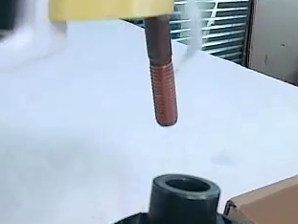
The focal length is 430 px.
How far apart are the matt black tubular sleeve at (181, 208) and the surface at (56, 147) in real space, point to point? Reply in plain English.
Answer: Approximately 22.7 cm.
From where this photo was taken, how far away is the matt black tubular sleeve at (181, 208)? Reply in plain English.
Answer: About 11.3 cm.
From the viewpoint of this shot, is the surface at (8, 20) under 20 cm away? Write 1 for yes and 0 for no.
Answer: 1
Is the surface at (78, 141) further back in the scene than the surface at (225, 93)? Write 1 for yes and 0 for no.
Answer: 0
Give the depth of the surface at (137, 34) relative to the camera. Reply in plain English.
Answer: Estimated at 61.7 cm.
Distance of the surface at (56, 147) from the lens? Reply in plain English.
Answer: Depth: 32.7 cm.
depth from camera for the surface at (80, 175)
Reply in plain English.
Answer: The surface at (80, 175) sits about 30.0 cm away.
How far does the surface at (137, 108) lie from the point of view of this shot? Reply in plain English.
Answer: I'd say 40.8 cm.
